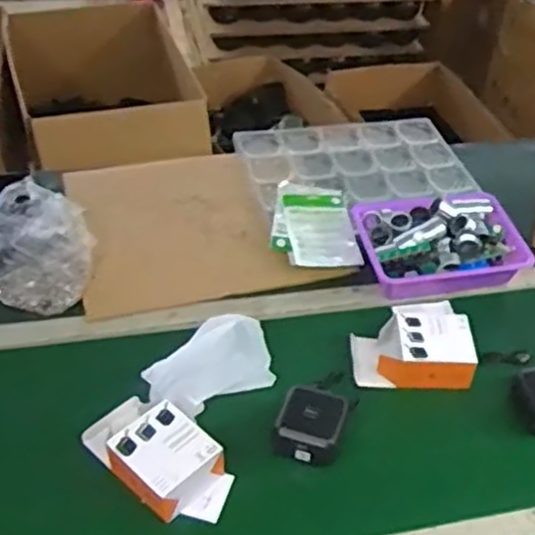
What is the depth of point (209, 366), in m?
1.01
